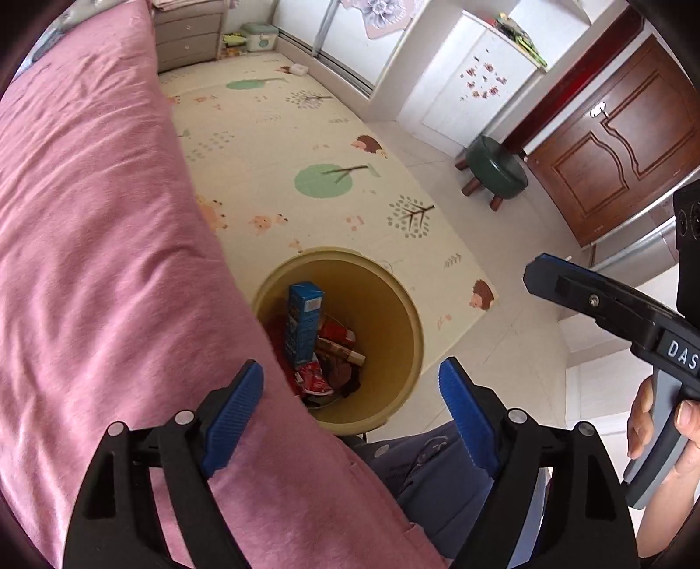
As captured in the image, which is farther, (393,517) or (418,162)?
(418,162)

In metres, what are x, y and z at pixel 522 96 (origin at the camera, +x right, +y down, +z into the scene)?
(0.842, -0.962, 0.851)

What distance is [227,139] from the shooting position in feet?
2.549

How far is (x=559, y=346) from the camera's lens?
1.059 metres

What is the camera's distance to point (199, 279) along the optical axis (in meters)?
0.122

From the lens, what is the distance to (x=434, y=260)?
0.891 metres

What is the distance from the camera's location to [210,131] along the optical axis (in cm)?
76.5

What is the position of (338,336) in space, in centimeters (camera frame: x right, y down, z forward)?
(-2.8, 9.8, 60.5)

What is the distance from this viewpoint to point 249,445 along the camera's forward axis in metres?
0.092

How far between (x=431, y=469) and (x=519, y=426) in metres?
0.191

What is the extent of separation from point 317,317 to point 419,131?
3.787 ft

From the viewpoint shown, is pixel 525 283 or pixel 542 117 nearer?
pixel 525 283

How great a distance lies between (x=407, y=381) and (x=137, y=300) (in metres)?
0.389

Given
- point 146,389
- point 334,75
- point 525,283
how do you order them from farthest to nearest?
point 334,75 > point 525,283 > point 146,389

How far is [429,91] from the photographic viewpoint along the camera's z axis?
3.138 ft

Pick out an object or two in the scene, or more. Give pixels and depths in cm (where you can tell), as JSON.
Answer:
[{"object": "bed", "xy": [88, 219]}, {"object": "floor mat", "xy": [306, 145], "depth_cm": 88.9}, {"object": "door", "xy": [613, 140]}, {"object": "yellow bin", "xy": [394, 324], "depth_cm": 49.9}, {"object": "blue box", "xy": [303, 322], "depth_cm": 48.6}]

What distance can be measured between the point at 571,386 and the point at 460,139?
138.4cm

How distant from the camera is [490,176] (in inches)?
39.32
